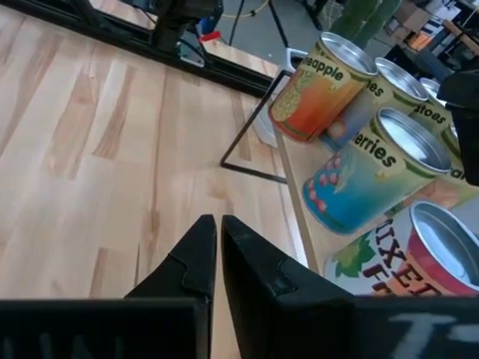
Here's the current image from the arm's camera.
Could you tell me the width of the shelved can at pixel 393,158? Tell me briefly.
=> The real-world width of the shelved can at pixel 393,158 is close to 2.3in.
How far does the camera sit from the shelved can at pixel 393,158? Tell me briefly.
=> The estimated depth of the shelved can at pixel 393,158 from the camera is 9.4in.
